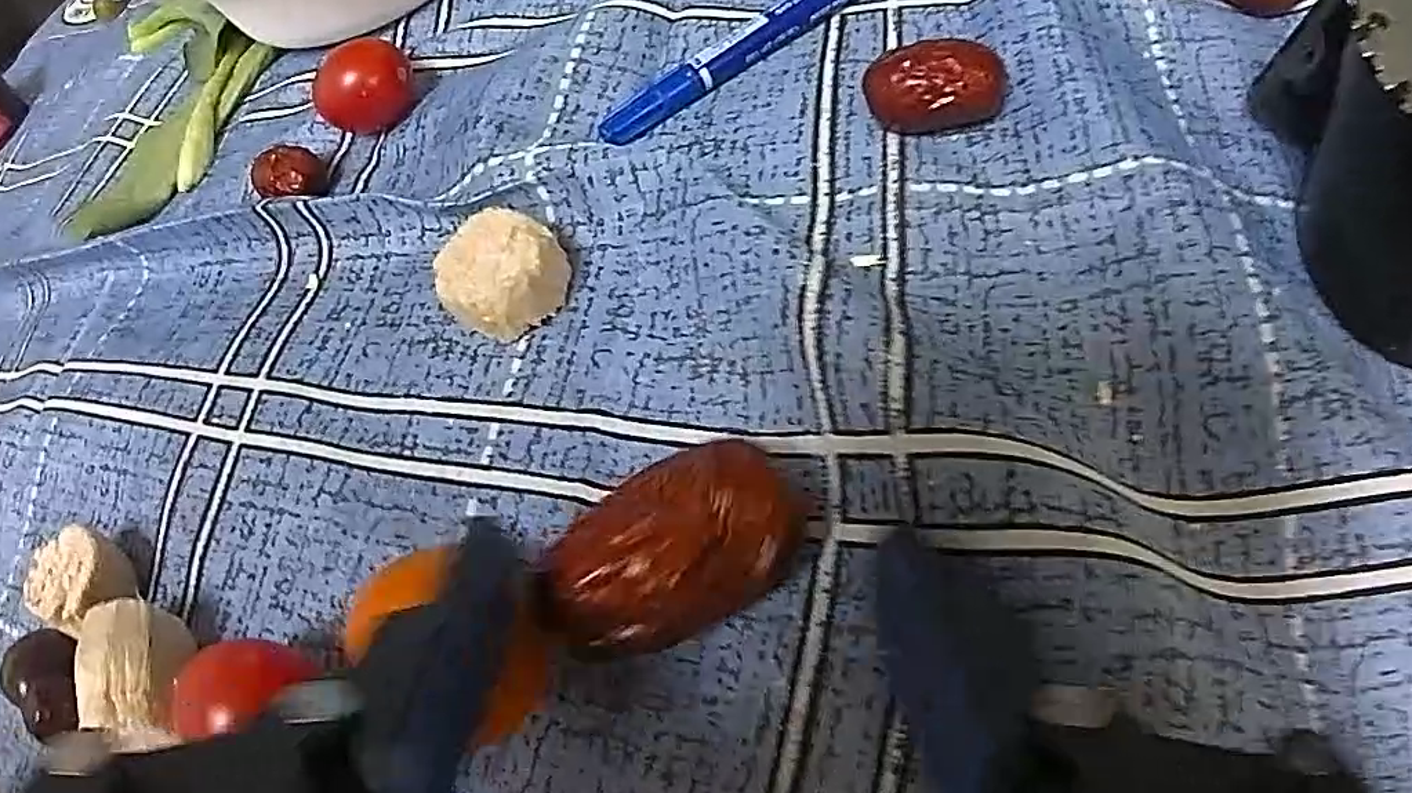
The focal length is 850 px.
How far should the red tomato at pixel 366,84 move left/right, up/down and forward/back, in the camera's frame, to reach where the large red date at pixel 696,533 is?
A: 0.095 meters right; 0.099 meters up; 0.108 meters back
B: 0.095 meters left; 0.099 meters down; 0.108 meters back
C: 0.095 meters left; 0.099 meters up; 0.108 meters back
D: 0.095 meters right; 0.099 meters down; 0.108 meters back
D
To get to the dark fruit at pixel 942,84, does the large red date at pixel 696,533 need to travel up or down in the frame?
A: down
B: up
B
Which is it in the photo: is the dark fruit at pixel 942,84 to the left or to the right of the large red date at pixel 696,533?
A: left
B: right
B
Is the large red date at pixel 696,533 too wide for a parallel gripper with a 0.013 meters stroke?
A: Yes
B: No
A
